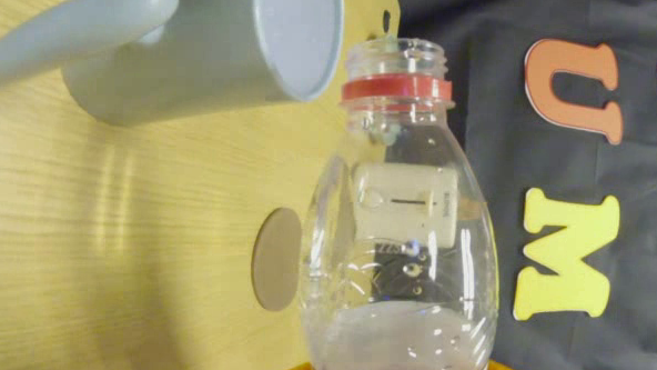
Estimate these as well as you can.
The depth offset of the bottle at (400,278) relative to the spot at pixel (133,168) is -13 cm.
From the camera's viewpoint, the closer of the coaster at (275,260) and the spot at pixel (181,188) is the spot at pixel (181,188).
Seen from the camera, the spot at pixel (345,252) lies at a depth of 10 cm.
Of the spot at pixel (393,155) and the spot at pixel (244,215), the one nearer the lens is the spot at pixel (393,155).
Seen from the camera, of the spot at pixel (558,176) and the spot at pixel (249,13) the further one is the spot at pixel (558,176).
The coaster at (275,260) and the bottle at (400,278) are 33 cm apart.
